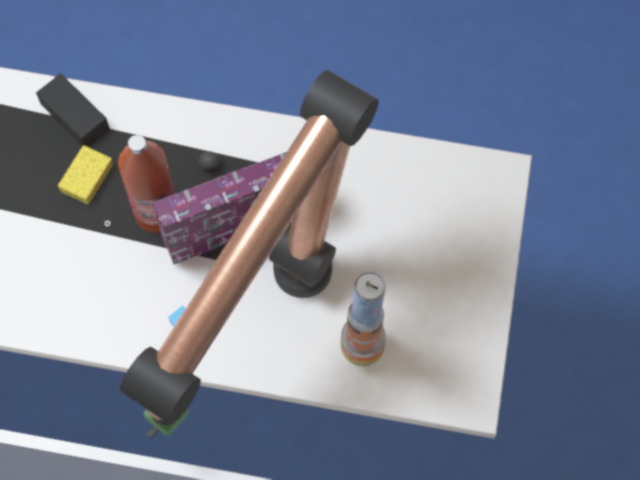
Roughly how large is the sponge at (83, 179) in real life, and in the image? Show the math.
Actual size ≈ 10.8 cm
Opposite edges: (72, 197), (99, 153)
Apparent size = √((99 - 72)² + (197 - 153)²) = 52 px
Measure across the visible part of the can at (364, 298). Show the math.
Actual size ≈ 4.9 cm
Opposite edges: (353, 296), (382, 301)
Apparent size = √((382 - 353)² + (301 - 296)²) = 29 px
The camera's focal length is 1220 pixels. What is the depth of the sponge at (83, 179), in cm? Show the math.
Distance = focal length × actual size / apparent size = 1220 × 10.8 / 52 = 253.4 cm
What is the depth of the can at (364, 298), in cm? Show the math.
Distance = focal length × actual size / apparent size = 1220 × 4.9 / 29 = 206.1 cm
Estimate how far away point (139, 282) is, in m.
2.415
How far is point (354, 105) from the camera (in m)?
1.949
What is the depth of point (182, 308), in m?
2.356
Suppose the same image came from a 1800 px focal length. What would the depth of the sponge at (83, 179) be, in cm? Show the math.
Distance = focal length × actual size / apparent size = 1800 × 10.8 / 52 = 373.8 cm
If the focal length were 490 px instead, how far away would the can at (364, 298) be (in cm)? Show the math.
Distance = focal length × actual size / apparent size = 490 × 4.9 / 29 = 82.8 cm
